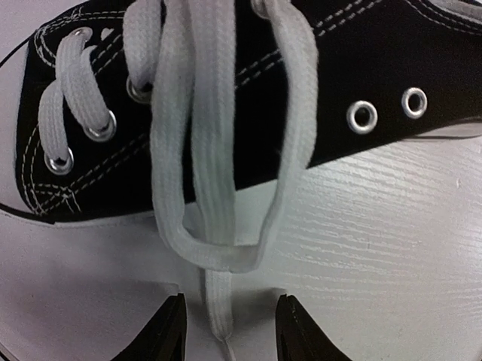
(1) Is the long white cloth shoelace at (186,58) right of the gripper or left of it?
Solution: left
(2) Gripper vs the long white cloth shoelace at (186,58) in the camera picture: move up or move down to point straight at it?
Solution: up
(3) What would it take, sideways and vertically, for the arm to point at the shoe at (216,74)? No need to be exact.
Solution: left 0 centimetres and up 8 centimetres
